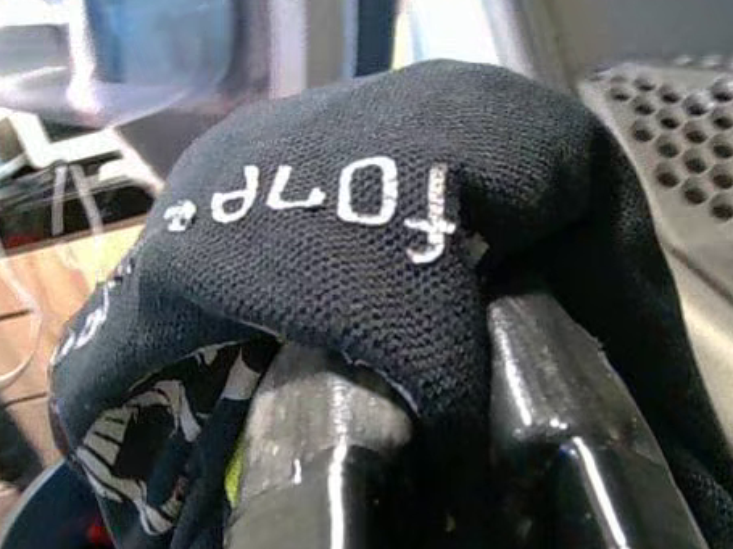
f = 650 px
- How far does the camera sit from point (583, 380)? Report lengths in centimeters. No need to be exact.
- 6 centimetres
- Say whether point (506, 152) is located less than 10 centimetres from the camera that shot this. Return a boolean.
- true
- camera to point (332, 169) distance pls
Report lengths in centimeters. No need to be exact.
- 7 centimetres
- distance camera point (355, 103)
Report lengths in centimeters. No need to be exact.
- 8 centimetres
- Can you tell how far point (447, 482) is from the camera? Report lengths in centimeters. No need to be exact.
- 6 centimetres
- what is distance between point (447, 482) and point (181, 319)
Report lengths in centimeters. No need to be exact.
- 3 centimetres
- Need depth of point (181, 319) from the camera. Report lengths in centimeters. No need to be exact.
- 7 centimetres
- Camera-to-point (437, 263) range? Report lengths in centimeters. No need to be exact.
- 6 centimetres
